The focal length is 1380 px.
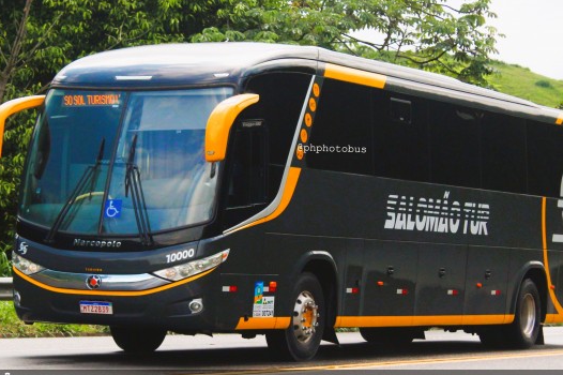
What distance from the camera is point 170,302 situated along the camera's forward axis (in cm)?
1343

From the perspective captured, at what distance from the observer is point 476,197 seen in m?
19.2

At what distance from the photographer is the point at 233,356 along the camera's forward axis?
1624cm

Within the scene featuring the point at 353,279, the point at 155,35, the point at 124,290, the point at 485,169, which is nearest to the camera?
the point at 124,290

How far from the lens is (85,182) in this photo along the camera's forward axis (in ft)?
45.7

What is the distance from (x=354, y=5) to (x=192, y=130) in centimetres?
2209

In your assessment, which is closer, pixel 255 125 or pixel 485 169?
pixel 255 125

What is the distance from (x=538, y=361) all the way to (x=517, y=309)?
348 cm

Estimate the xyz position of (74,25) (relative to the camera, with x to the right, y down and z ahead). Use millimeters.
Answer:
(-4808, -3765, 32152)

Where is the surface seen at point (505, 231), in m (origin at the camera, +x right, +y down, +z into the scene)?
(3.24, 0.64, 19.94)

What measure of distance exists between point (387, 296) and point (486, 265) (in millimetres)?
3032

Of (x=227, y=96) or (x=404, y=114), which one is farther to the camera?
(x=404, y=114)

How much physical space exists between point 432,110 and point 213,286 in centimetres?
555

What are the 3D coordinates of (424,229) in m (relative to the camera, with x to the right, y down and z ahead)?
(1.84, 0.54, 17.80)

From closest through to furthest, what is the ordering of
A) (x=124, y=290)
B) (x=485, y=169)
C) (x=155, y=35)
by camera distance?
(x=124, y=290) < (x=485, y=169) < (x=155, y=35)

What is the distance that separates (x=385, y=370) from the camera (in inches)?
567

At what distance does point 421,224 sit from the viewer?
17.7 m

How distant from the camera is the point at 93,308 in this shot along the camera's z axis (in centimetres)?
1353

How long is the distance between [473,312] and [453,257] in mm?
979

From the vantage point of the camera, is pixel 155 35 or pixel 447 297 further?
pixel 155 35

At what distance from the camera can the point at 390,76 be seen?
56.1 feet

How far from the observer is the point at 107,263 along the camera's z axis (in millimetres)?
13551

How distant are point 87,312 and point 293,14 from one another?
829 inches
